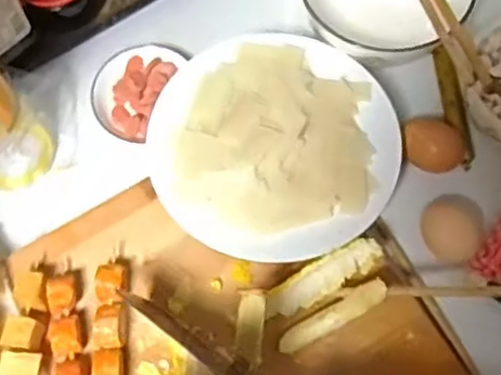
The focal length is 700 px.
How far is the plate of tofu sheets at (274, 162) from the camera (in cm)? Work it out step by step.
Opposite edges: (145, 152), (404, 152)
True size: about 22.1 cm
Apparent size = 404 - 145 = 259 px
Depth = focal length * true size / apparent size = 700 * 22.1 / 259 = 59.7 cm
